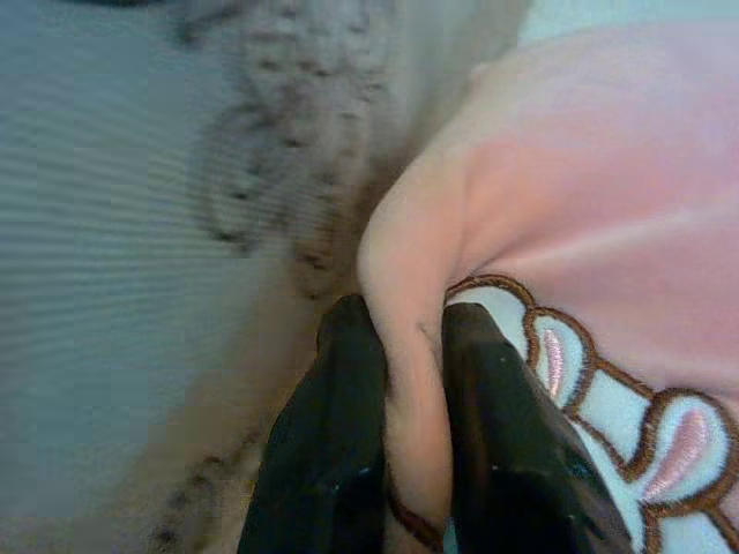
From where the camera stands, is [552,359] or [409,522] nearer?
[409,522]

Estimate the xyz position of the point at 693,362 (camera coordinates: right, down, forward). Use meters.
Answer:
(0.066, 0.017, 0.097)

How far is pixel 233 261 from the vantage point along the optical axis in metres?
0.095

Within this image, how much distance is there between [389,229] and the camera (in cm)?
9.0

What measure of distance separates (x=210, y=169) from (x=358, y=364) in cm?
4.8

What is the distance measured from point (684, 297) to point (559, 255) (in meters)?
0.029

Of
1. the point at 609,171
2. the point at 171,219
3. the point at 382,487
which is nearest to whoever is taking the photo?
the point at 382,487

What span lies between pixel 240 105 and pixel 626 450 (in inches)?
3.89

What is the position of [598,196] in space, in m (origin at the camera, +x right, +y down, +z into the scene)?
(0.050, -0.019, 0.104)

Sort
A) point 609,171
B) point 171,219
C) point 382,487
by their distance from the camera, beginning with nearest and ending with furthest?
point 382,487 < point 171,219 < point 609,171

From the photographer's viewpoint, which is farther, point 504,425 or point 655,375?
point 655,375

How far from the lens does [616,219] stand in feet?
0.338

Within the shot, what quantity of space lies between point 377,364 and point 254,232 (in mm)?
41

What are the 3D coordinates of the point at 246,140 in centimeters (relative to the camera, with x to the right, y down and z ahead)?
(-2.5, -2.8, 9.4)

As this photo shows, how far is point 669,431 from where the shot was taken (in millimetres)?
90

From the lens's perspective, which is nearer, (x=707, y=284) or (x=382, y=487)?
(x=382, y=487)

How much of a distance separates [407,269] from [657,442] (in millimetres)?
59

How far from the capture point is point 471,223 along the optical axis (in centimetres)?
10.0

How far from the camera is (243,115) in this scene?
0.092 meters

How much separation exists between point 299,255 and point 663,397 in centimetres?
8.1

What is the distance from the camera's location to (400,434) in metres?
0.066

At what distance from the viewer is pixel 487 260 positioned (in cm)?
10.3

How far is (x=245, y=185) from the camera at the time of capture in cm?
9.5
